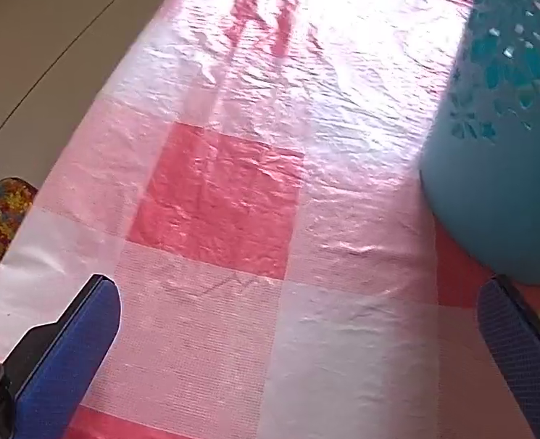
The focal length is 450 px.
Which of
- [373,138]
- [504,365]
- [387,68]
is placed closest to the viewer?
[504,365]

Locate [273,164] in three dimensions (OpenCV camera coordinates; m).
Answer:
(0.001, -0.021, 0.173)

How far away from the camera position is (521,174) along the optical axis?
12.1 centimetres

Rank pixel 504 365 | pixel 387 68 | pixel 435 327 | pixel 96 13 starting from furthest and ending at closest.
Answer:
pixel 96 13, pixel 387 68, pixel 435 327, pixel 504 365

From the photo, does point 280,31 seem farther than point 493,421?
Yes

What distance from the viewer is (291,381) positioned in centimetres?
12.9

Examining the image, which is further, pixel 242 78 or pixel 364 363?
pixel 242 78

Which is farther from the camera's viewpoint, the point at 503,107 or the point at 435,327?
the point at 435,327

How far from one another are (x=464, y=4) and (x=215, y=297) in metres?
0.272

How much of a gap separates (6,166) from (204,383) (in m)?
0.720

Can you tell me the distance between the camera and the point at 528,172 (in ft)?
0.389

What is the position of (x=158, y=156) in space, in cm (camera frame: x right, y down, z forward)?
(-4.3, -2.3, 16.6)

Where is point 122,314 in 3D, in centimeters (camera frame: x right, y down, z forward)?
(-4.5, 3.0, 13.2)

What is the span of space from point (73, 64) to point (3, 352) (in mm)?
863

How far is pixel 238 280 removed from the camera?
0.474ft

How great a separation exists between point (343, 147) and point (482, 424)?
0.121 m

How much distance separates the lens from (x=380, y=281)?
151 mm

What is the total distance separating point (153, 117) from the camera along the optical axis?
0.572ft

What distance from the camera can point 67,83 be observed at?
0.799m

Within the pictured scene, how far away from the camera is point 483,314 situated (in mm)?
111

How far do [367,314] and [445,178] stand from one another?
0.059 m

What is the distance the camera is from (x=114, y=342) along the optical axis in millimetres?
126
